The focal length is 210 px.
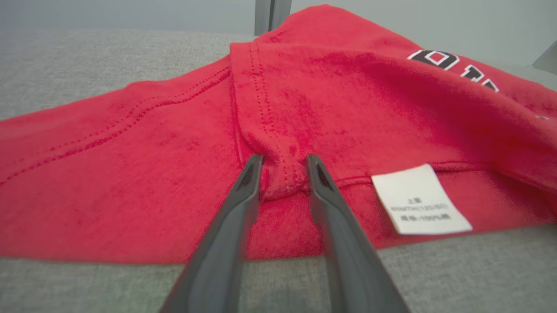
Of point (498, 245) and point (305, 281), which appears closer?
point (305, 281)

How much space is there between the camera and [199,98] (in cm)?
13.1

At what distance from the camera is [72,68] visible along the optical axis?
0.141 m

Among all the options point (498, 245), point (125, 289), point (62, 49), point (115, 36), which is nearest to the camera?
point (125, 289)

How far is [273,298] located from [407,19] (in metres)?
0.661

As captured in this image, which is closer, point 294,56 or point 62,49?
point 294,56

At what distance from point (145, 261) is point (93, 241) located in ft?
0.075

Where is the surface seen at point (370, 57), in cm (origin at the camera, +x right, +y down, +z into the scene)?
(5.6, -5.7, 13.1)

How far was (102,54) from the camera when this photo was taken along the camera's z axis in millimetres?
159

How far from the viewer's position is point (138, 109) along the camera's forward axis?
11.6 cm

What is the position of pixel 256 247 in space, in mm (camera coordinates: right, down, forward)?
(-9, 40, 84)

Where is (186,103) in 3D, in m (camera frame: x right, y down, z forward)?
(-0.056, -0.027, 0.127)

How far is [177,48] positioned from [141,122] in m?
0.098

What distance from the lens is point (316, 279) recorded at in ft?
0.266

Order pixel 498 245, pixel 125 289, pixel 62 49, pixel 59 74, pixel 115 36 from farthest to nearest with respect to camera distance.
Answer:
1. pixel 115 36
2. pixel 62 49
3. pixel 59 74
4. pixel 498 245
5. pixel 125 289

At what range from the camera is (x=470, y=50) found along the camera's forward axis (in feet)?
2.019

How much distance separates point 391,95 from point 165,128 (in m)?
0.135

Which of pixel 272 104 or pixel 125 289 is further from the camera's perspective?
pixel 272 104

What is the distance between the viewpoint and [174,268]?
0.255ft

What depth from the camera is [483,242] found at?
0.101m

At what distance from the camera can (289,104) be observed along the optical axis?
12.4 centimetres

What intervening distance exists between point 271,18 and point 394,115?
0.456 metres
